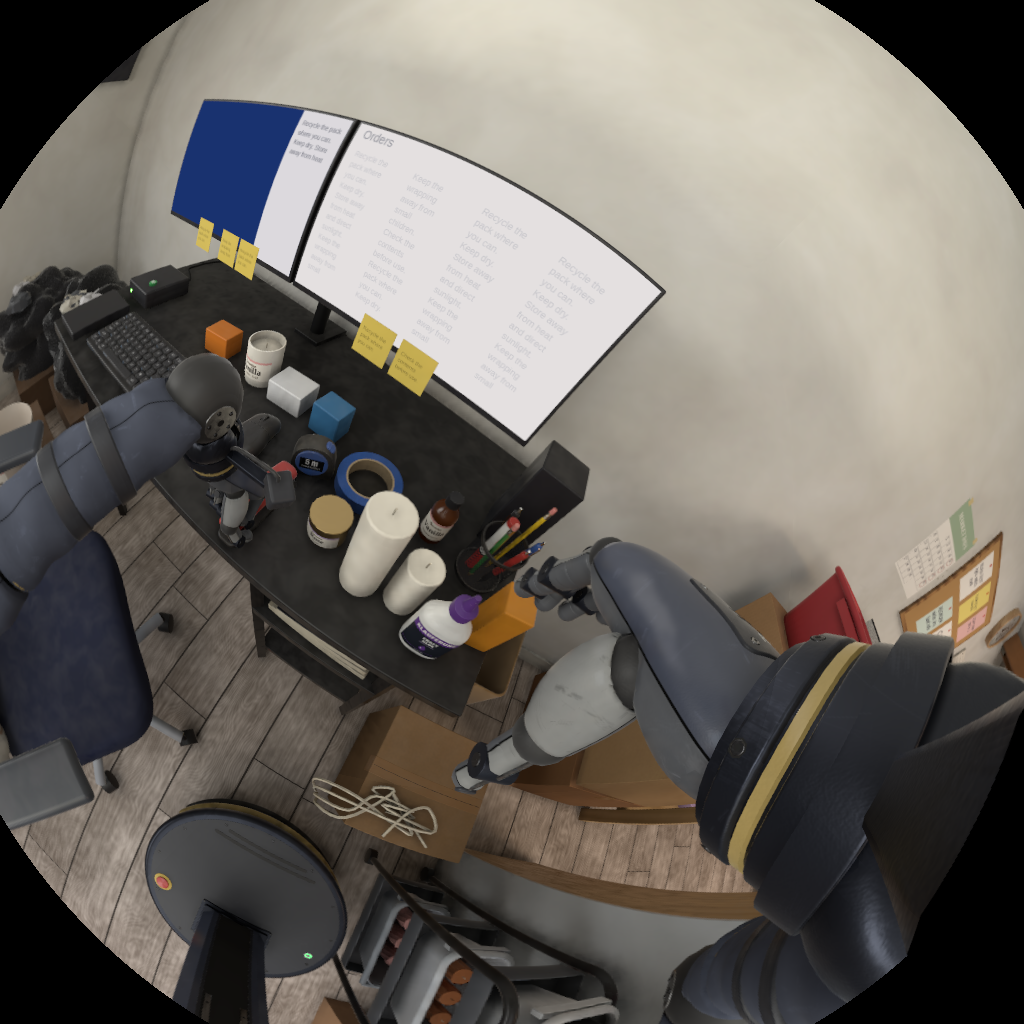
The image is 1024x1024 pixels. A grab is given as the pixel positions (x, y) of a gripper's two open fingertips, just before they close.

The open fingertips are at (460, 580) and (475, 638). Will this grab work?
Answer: Yes

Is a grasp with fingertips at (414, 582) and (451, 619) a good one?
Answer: No

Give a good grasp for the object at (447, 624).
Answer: [[447, 588], [483, 627]]

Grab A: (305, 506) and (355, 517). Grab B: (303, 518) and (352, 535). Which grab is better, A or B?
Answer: A

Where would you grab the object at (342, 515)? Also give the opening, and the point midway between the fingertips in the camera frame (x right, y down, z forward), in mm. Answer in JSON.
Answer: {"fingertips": [[298, 528], [357, 529]], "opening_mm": 89, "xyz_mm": [-259, 24, 461]}

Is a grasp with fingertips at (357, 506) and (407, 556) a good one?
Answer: Yes

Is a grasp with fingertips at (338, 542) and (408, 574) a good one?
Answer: No

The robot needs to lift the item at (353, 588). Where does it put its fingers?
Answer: [[354, 509], [416, 545]]

